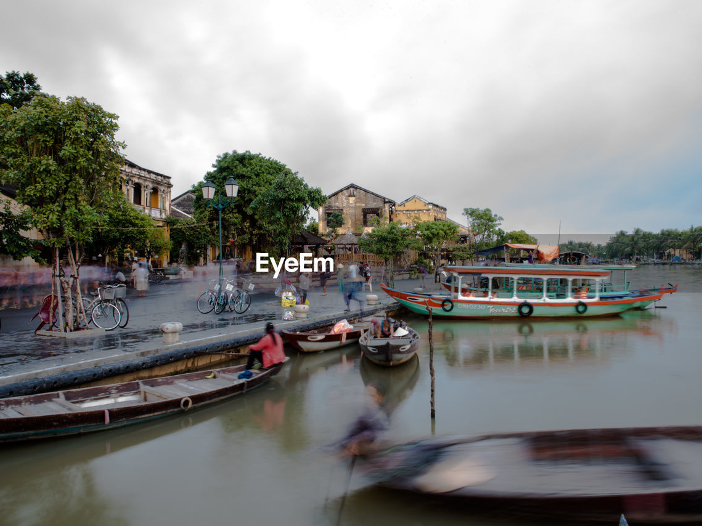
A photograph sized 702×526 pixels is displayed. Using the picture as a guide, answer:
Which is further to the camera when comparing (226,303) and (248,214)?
(248,214)

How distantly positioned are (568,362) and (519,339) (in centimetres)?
358

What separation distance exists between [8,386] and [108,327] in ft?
16.0

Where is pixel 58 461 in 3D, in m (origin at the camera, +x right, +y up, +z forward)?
(-4.36, -2.96, 6.67)

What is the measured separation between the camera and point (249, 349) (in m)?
10.5

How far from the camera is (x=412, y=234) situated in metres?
33.2

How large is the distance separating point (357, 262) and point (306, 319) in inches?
820

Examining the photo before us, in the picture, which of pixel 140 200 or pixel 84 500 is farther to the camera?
pixel 140 200

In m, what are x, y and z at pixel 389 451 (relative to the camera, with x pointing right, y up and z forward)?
(0.49, -2.43, 5.72)

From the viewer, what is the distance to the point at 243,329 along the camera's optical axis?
1242 cm

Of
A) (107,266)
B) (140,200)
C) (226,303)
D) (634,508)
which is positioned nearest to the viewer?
(634,508)

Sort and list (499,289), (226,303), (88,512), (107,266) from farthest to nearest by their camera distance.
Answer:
(107,266), (499,289), (226,303), (88,512)

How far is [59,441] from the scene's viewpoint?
7061mm

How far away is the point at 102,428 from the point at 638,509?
7.53 metres

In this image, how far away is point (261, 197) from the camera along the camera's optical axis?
25649 mm

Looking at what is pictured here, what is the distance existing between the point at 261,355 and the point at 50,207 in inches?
223

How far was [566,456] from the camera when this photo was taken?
522 centimetres

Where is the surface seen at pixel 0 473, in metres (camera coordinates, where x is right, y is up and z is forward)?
(-4.89, -2.95, 6.25)

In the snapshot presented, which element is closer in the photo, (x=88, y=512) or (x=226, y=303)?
(x=88, y=512)

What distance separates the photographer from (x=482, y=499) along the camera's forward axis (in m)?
4.95

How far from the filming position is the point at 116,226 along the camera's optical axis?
80.5ft

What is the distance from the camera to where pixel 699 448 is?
5218mm

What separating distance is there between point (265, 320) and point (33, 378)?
7.24 m
